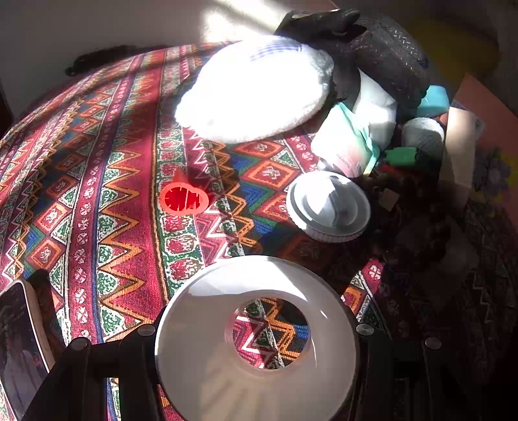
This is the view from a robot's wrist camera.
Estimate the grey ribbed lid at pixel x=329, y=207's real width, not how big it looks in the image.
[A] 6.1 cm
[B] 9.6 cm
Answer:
[A] 6.1 cm
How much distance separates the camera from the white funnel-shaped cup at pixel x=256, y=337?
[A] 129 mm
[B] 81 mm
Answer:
[A] 129 mm
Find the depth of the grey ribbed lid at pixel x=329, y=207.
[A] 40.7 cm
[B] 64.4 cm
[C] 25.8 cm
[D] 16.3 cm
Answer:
[D] 16.3 cm
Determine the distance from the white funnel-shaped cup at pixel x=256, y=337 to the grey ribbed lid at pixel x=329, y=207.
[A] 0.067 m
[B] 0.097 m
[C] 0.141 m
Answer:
[B] 0.097 m
